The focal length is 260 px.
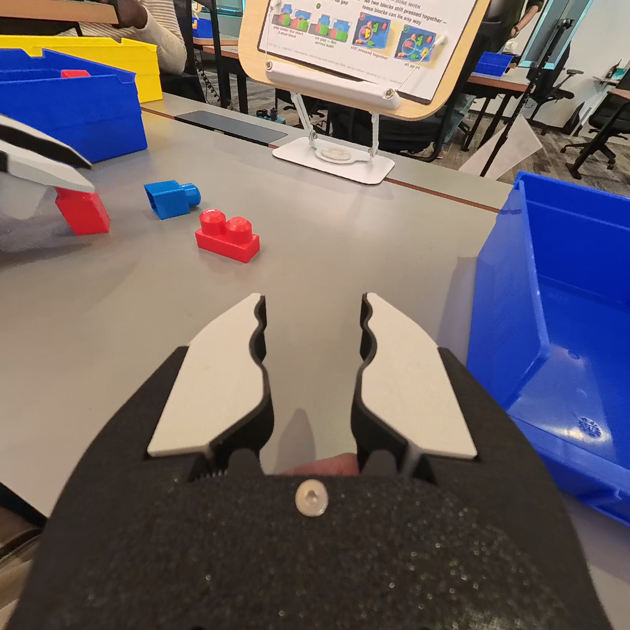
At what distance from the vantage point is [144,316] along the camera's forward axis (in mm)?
231

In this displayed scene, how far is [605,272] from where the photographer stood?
30.5 centimetres

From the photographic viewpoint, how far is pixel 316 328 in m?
0.243

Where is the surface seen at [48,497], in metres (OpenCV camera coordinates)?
(-0.144, 0.099, 0.143)

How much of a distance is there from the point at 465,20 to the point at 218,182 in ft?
1.287

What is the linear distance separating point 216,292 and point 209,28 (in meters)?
3.160

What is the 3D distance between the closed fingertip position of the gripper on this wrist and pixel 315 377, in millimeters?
89

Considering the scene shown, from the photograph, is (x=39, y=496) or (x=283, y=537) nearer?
(x=283, y=537)

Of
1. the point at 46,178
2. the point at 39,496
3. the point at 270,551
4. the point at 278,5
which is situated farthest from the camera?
the point at 278,5

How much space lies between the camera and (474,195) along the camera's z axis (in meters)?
0.502

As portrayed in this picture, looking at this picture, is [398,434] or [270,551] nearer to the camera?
[270,551]

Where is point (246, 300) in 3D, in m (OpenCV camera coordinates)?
(-0.030, -0.006, 0.116)

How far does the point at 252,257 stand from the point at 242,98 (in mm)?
3067

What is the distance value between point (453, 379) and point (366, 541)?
5.1 cm

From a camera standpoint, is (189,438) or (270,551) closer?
(270,551)

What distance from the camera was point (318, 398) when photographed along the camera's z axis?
0.651 ft

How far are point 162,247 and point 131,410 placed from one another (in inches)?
10.97

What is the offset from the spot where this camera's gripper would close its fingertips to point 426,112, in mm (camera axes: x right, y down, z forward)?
(157, -276, 228)

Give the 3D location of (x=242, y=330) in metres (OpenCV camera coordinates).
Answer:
(-0.027, 0.006, 0.098)

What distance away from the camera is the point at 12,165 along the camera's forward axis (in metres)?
0.206

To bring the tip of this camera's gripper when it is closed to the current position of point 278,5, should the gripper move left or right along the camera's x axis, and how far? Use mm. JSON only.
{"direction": "left", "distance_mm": 54}

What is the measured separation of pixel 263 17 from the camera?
404mm

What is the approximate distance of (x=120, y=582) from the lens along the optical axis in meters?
0.040

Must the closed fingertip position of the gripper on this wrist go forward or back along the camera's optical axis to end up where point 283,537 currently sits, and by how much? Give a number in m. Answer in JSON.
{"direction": "back", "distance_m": 0.099}

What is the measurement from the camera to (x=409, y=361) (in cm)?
8.6

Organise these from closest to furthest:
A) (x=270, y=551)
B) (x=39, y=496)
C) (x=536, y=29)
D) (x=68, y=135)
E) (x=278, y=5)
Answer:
(x=270, y=551)
(x=39, y=496)
(x=68, y=135)
(x=278, y=5)
(x=536, y=29)

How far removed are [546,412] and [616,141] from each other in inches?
287.35
